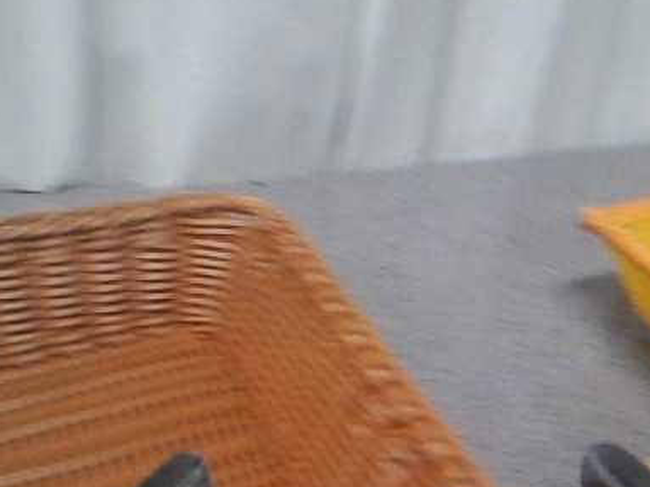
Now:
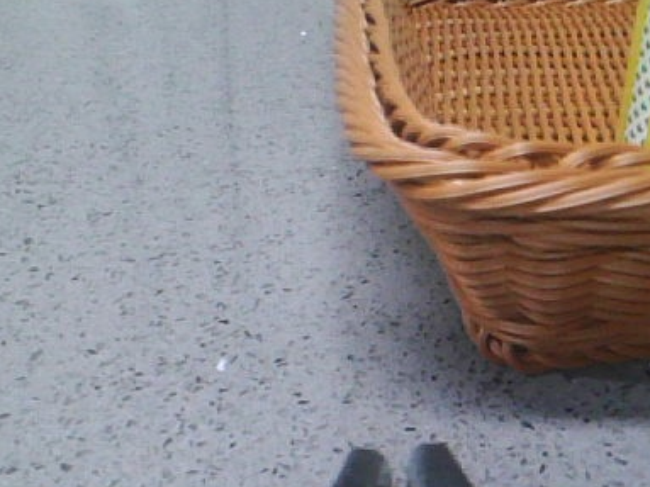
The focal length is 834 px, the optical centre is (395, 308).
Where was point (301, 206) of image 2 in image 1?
out of view
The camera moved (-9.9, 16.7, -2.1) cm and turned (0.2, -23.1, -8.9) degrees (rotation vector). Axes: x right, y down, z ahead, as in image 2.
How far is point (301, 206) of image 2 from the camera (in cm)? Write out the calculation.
In image 1: out of view, so can't triangulate
Estimated depth ≈ 27.7 cm
